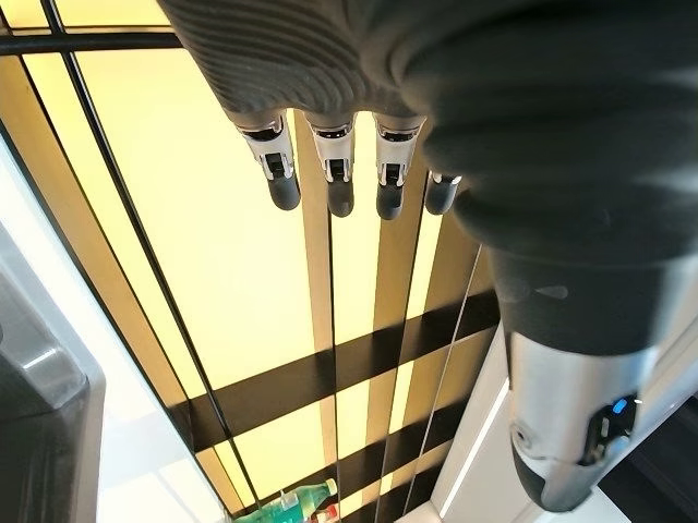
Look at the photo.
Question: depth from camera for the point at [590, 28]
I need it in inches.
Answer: ~1.4 inches

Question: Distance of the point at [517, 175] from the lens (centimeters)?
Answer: ~5.0 centimeters

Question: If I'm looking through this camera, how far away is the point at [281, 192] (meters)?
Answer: ~0.154 meters

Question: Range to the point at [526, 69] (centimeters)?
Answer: ~4.1 centimeters

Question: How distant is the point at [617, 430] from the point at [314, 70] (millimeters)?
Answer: ~95 millimeters

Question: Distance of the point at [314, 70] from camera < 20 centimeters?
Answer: yes

